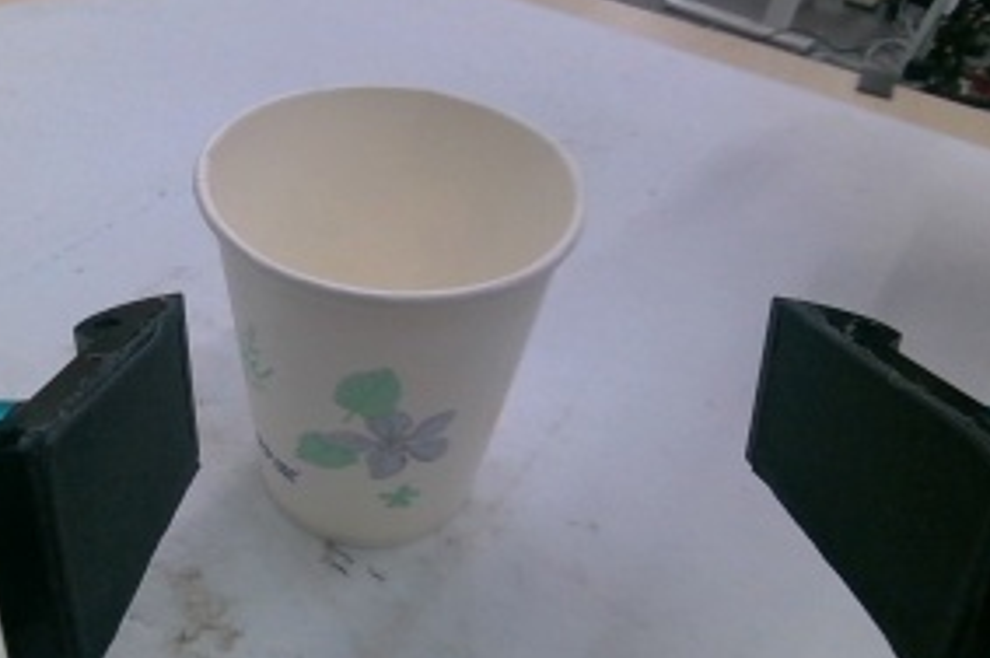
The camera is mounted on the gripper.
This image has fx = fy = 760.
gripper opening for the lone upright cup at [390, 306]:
5.8 centimeters
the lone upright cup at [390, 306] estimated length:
9.2 centimeters
